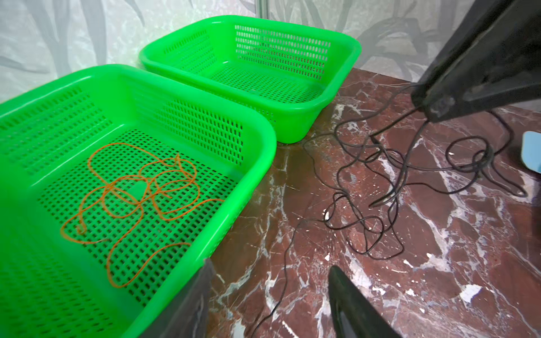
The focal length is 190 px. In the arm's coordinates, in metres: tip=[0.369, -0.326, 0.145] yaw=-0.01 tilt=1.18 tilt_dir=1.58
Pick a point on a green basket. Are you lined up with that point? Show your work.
Green basket: pixel (106, 104)
Spot straight below the gripper: (275, 312)
Offset right in the picture ≈ -0.295 m
Offset up in the picture ≈ 0.286 m
Picture right, in the arm's axes = (cos(yaw), sin(yaw)) = (cos(-0.01), sin(-0.01)) = (1.000, -0.010)
Picture up, in the arm's axes = (-sin(yaw), cos(yaw)) = (0.010, 1.000)
Move = offset right × picture right + offset up × picture up = -0.295 × (1.000, -0.010) + 0.286 × (0.010, 1.000) = (-0.292, 0.289) m
Goal = tip + move = (0.369, -0.326) + (-0.292, 0.289) = (0.077, -0.037) m
Length of the move = √((-0.292)² + 0.289²) = 0.411 m
Lined up (within 0.02 m)? 0.411 ≥ 0.02, so no
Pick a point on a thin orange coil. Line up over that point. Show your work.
Thin orange coil: pixel (110, 189)
Spot straight below the gripper: (275, 312)
Offset right in the picture ≈ -0.241 m
Offset up in the picture ≈ 0.143 m
Picture right, in the arm's axes = (cos(yaw), sin(yaw)) = (cos(-0.01), sin(-0.01)) = (1.000, -0.010)
Picture up, in the arm's axes = (-sin(yaw), cos(yaw)) = (0.010, 1.000)
Move = offset right × picture right + offset up × picture up = -0.241 × (1.000, -0.010) + 0.143 × (0.010, 1.000) = (-0.240, 0.145) m
Goal = tip + move = (0.369, -0.326) + (-0.240, 0.145) = (0.129, -0.181) m
Length of the move = √((-0.240)² + 0.145²) = 0.280 m
Already lined up (within 0.02 m)? 0.280 ≥ 0.02, so no
